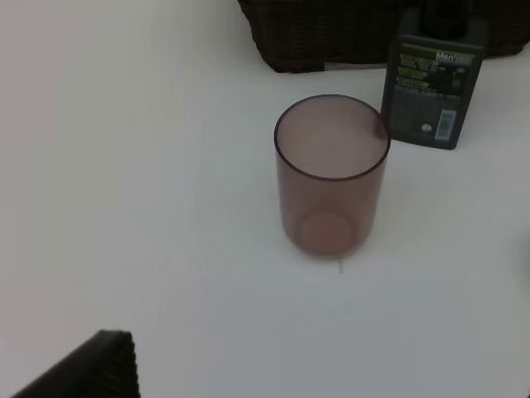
Which has the lower depth value, the dark brown basket at (319,7) or the mauve cup at (332,139)? Answer in a sentence.
Of the dark brown basket at (319,7) and the mauve cup at (332,139), the camera is closer to the mauve cup.
Q: distance between the dark brown basket at (319,7) and the mauve cup at (332,139)? No need to be exact. Answer in a sentence.
The distance of the dark brown basket at (319,7) from the mauve cup at (332,139) is about 130mm.
The mauve cup at (332,139) width? No need to be exact. Answer in a sentence.
For the mauve cup at (332,139), the width is 61mm.
If you measured the mauve cup at (332,139) with a tape, what would you get along its longest side? No need to be exact. Answer in a sentence.
At its longest, the mauve cup at (332,139) measures roughly 108mm.
